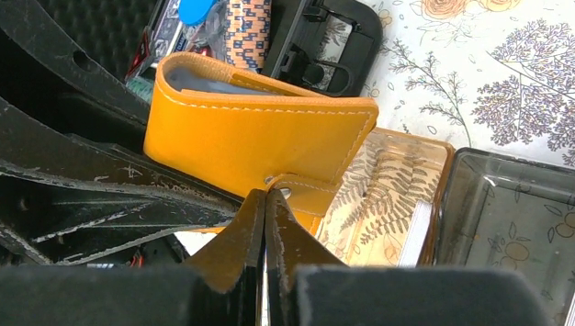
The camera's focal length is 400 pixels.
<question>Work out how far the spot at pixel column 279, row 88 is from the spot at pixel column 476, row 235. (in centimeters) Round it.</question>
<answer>21 centimeters.</answer>
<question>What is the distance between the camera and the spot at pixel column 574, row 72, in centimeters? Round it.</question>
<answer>26 centimeters.</answer>
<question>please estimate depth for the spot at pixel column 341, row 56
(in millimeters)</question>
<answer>337 millimeters.</answer>
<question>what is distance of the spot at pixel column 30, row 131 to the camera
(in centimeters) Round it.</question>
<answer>11 centimeters.</answer>
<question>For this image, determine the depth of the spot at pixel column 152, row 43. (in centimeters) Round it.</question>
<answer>44 centimeters.</answer>
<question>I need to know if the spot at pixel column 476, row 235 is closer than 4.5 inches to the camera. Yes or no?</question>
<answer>No.</answer>
